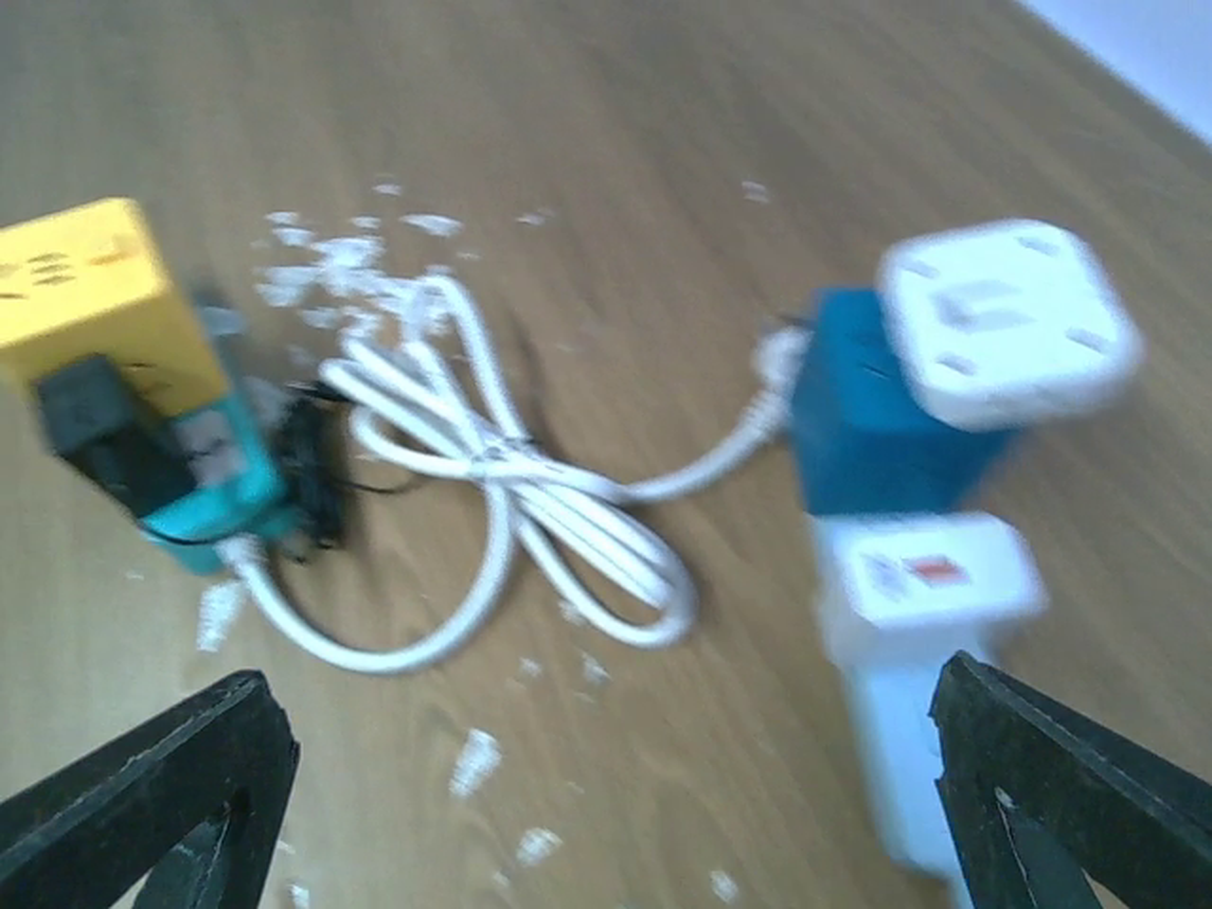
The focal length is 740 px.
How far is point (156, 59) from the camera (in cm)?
47.4
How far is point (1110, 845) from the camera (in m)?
0.063
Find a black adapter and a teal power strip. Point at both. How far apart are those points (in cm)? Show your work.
Black adapter: pixel (99, 425), depth ≈ 23.4 cm
Teal power strip: pixel (237, 497), depth ≈ 27.6 cm
Gap in the image plane ≈ 3.4 cm
Depth gap = 27.6 − 23.4 = 4.2 cm
Straight-line distance = √(gap in the image plane² + depth gap²) = √(3.4² + 4.2²) = 5.4 cm
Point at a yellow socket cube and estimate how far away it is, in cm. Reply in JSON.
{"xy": [86, 283], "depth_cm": 25.0}
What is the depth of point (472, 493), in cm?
31.0
